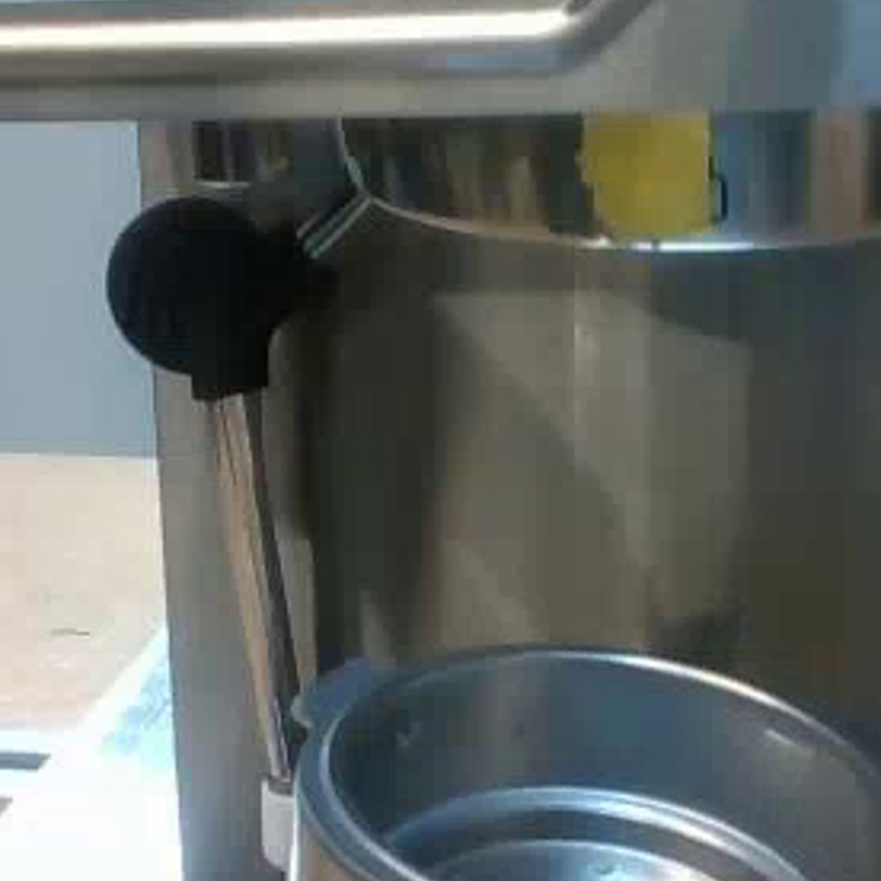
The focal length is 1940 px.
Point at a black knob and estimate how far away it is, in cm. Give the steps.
Position in the image: (202, 285)
Edges: (115, 252), (276, 330)
Size in the image = √((276 - 115)² + (330 - 252)²) = 179 px
True size ≈ 2.7 cm
Distance from the camera = focal length × true size / size in the image = 1940 × 2.7 / 179 = 29.3 cm
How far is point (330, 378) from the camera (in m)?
0.312
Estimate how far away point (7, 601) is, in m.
0.632
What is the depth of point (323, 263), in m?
0.307
